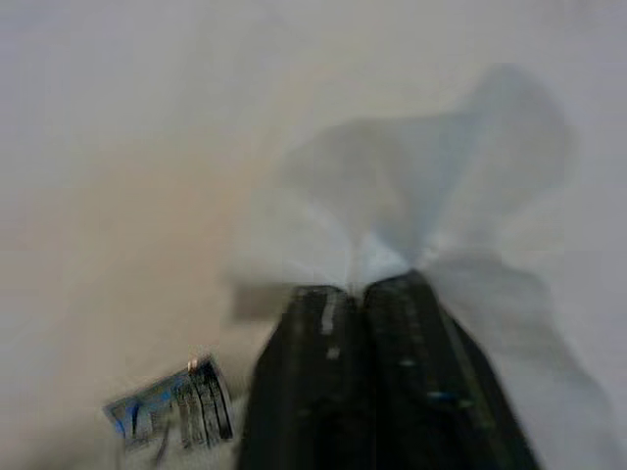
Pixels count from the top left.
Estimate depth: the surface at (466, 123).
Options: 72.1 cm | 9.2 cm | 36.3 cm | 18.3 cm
9.2 cm
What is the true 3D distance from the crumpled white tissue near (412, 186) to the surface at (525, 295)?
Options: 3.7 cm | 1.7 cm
3.7 cm
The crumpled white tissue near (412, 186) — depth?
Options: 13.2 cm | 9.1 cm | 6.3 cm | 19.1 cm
9.1 cm
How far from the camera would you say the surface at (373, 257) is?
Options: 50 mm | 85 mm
85 mm
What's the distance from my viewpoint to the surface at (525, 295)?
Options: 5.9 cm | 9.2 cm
9.2 cm
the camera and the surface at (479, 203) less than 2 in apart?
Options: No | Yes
No
